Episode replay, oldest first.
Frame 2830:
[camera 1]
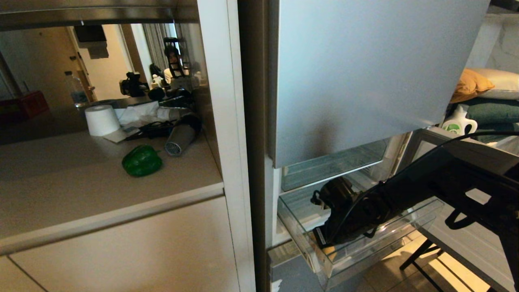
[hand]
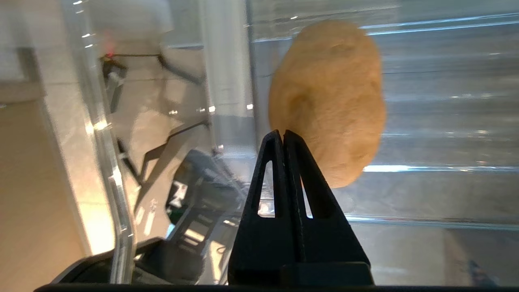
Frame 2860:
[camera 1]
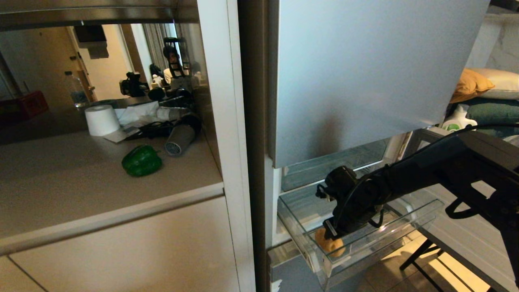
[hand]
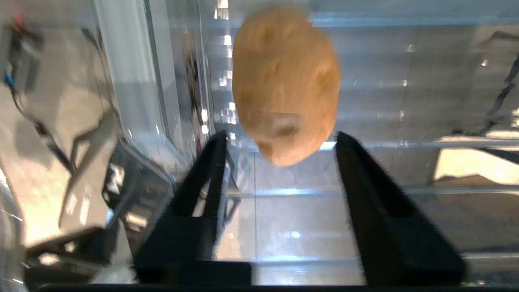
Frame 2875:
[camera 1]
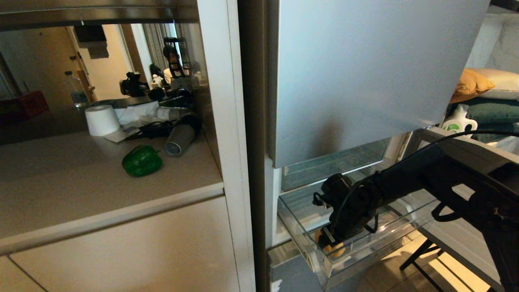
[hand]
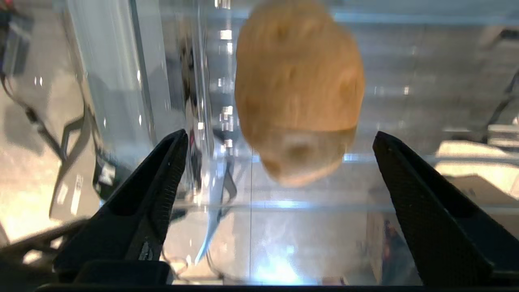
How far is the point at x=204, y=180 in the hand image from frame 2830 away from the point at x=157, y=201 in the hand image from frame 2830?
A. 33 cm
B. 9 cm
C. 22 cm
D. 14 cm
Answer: C.
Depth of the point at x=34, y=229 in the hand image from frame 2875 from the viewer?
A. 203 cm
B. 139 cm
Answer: B.
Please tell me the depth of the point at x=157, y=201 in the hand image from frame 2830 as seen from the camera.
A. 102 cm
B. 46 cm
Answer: A.
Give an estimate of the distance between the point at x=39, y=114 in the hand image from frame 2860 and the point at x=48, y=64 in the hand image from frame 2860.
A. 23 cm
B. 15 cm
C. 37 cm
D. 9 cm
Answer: A.
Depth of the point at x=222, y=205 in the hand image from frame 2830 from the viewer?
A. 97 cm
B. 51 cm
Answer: A.
